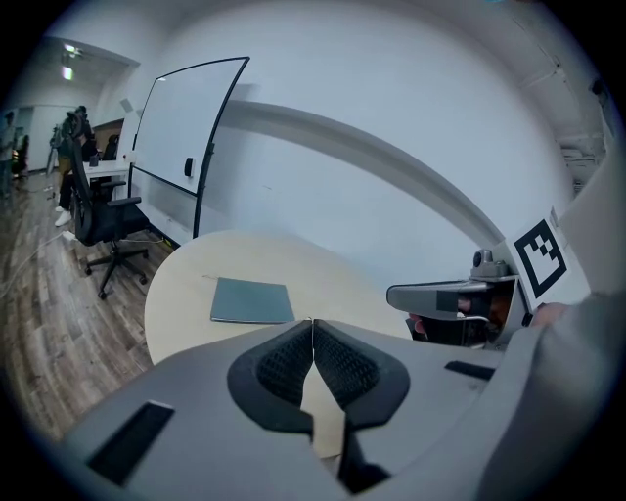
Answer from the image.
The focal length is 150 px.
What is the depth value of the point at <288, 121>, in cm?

about 81.7 cm

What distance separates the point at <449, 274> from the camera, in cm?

about 93.1 cm

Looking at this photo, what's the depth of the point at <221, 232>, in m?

about 0.683 m

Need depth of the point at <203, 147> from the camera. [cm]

about 64.9 cm

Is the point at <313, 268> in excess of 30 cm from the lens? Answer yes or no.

yes

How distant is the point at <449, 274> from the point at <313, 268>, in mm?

about 1114 mm

